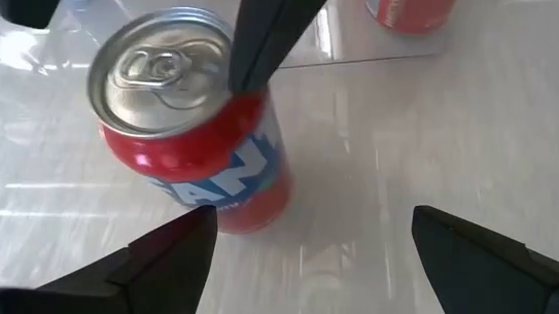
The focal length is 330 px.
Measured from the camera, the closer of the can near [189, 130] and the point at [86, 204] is the can near [189, 130].
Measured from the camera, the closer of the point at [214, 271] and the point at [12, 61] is the point at [214, 271].
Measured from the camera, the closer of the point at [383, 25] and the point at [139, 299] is the point at [139, 299].
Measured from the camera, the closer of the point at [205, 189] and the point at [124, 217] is the point at [205, 189].
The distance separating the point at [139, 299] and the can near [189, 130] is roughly 5.3 centimeters.
